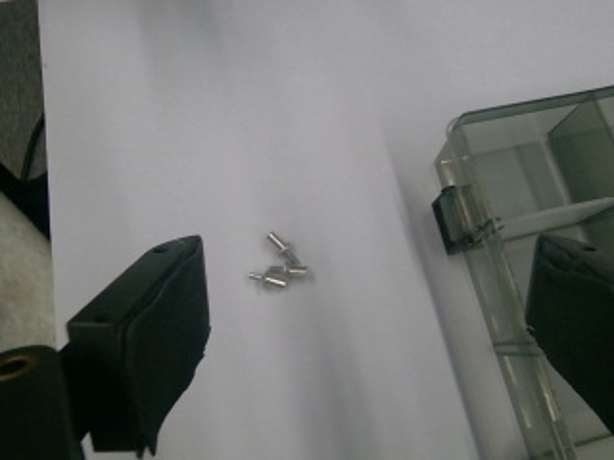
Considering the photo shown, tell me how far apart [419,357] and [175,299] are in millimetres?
139

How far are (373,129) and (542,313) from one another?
5.86 inches

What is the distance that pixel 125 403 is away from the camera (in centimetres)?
6.5

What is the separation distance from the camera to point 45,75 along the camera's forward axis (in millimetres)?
228

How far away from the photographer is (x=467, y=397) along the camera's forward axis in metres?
0.181

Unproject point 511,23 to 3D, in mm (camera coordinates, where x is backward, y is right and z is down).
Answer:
(-235, 119, -120)

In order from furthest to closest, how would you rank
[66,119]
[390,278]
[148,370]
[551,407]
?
1. [66,119]
2. [390,278]
3. [551,407]
4. [148,370]

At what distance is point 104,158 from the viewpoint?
215mm

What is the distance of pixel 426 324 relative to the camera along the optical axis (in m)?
0.190

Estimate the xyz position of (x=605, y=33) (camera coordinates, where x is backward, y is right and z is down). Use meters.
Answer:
(-0.232, 0.174, -0.115)

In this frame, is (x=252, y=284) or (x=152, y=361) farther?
(x=252, y=284)

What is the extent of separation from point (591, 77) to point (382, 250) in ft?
0.520

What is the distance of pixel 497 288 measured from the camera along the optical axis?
16.6 cm

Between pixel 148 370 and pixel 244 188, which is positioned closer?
pixel 148 370

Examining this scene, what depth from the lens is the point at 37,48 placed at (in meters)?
0.977

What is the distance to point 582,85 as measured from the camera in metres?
0.223

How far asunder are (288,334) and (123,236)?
3.61 inches
